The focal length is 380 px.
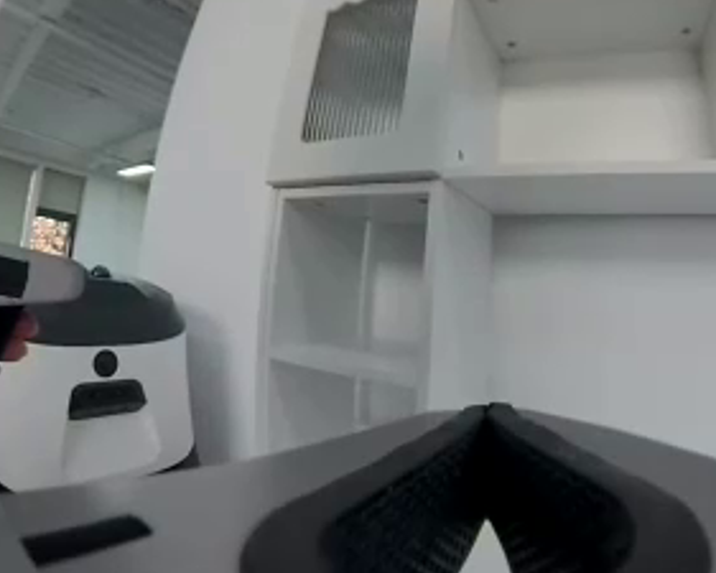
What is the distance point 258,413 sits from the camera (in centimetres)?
61.6

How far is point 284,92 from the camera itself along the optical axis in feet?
1.965

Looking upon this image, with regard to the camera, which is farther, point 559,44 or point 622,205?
point 559,44

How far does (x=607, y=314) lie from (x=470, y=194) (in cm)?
30.4

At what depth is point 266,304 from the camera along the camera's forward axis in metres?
0.610

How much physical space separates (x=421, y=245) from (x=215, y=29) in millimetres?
1272

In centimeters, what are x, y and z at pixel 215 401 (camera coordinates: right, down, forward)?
(-41.5, 32.7, 115.2)

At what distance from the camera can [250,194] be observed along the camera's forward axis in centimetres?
106.8

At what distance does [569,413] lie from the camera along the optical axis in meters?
0.568

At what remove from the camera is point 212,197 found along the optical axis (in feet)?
3.906

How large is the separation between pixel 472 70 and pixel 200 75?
123.3cm

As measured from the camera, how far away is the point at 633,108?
476mm

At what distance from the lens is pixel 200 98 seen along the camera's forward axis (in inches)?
51.80

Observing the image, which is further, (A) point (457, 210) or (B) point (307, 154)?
(B) point (307, 154)

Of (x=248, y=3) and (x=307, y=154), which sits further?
(x=248, y=3)

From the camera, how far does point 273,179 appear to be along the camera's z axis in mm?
590

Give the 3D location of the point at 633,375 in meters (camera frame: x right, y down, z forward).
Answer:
(0.419, 0.160, 0.505)

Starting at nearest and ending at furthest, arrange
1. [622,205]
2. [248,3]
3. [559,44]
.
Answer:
1. [622,205]
2. [559,44]
3. [248,3]

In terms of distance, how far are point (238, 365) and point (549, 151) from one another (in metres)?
0.929

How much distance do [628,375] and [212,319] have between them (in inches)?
41.59

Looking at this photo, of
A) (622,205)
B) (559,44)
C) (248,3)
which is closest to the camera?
(622,205)

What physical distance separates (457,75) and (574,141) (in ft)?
0.833

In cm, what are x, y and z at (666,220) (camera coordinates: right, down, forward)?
(47.7, -9.2, 46.7)
